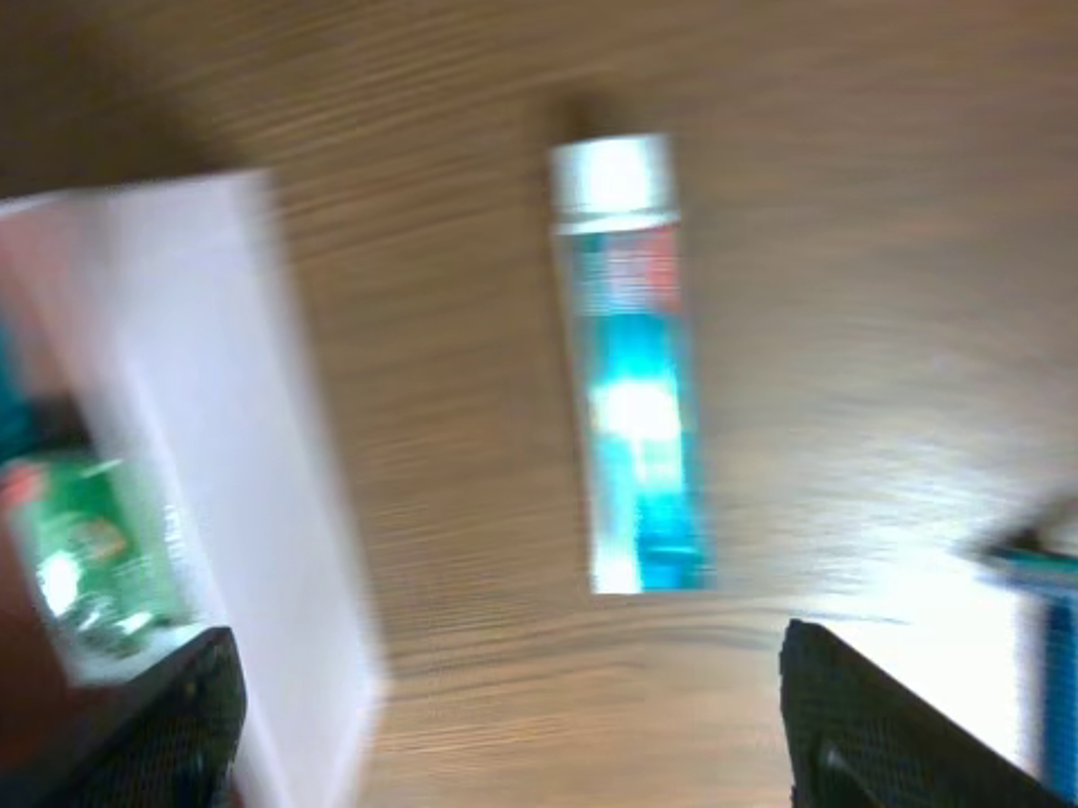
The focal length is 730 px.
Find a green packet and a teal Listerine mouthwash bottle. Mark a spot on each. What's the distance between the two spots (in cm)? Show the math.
Green packet: pixel (98, 558), depth ~ 24.0 cm
Teal Listerine mouthwash bottle: pixel (614, 174), depth ~ 18.7 cm
Gap in the image plane ~ 19.6 cm
Depth gap = 24.0 - 18.7 = 5.3 cm
Straight-line distance = sqrt(gap in the image plane**2 + depth gap**2) = sqrt(19.6**2 + 5.3**2) = 20.3 cm
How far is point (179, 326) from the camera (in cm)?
17.0
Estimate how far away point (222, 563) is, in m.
0.173
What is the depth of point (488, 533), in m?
0.253
